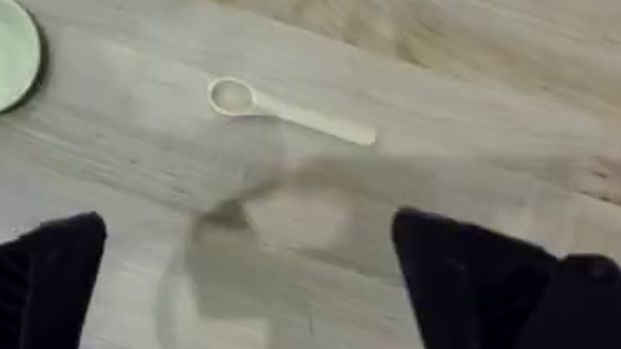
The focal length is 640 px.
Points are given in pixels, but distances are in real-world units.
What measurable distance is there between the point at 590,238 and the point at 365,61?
0.591ft

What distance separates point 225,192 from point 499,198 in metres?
0.174

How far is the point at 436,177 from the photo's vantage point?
41.6cm

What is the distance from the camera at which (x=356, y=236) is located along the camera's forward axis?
0.412 m

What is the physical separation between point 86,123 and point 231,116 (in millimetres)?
94

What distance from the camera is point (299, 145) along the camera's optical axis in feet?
1.347

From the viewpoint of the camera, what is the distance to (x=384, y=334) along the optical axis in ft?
1.352

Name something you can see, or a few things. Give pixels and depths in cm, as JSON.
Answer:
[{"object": "spoon", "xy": [286, 112], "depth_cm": 41.0}]

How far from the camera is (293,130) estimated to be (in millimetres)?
411

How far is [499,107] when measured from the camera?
1.377 ft

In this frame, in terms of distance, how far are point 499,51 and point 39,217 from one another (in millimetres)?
314

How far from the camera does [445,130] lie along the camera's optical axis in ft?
1.369

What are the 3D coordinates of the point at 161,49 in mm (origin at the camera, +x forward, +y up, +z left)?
(406, 81, 97)

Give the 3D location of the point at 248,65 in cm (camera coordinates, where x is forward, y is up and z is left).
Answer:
(41.0, 7.0, 4.0)

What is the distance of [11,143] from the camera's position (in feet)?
1.308
